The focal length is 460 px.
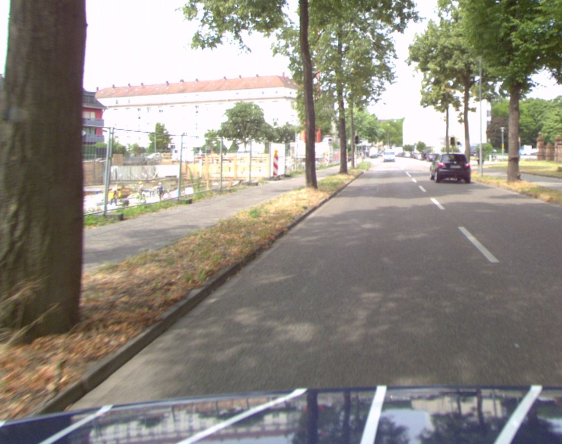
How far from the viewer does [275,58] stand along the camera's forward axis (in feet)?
87.2

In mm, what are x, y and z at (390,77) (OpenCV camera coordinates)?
(7075, -9320, 28053)

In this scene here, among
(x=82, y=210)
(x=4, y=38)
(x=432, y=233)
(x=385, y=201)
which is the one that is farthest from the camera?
(x=82, y=210)

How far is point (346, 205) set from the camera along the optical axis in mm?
14611

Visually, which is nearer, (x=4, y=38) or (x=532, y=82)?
(x=4, y=38)

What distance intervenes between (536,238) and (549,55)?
14.8 metres

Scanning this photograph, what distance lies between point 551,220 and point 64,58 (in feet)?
34.0

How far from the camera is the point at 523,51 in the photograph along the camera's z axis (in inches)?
653

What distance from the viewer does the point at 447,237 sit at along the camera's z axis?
28.1ft

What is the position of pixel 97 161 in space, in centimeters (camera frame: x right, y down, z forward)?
(-2450, -888, 7062)

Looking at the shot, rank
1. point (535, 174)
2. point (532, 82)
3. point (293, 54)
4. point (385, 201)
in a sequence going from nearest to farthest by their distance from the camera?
point (385, 201) < point (532, 82) < point (535, 174) < point (293, 54)

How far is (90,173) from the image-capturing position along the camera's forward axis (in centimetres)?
6894

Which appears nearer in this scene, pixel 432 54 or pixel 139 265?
pixel 139 265

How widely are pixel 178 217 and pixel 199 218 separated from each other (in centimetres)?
63

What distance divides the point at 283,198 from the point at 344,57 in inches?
599

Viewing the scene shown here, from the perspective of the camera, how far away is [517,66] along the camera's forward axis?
17.7 m

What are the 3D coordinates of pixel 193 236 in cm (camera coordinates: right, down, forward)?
(-154, 22, 932)

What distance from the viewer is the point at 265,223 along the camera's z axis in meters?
10.7

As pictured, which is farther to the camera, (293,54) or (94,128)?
(94,128)

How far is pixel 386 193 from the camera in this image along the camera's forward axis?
710 inches

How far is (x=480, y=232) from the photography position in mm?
8835

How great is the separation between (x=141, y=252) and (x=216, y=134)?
76211 millimetres

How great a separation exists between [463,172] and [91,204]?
33861 mm
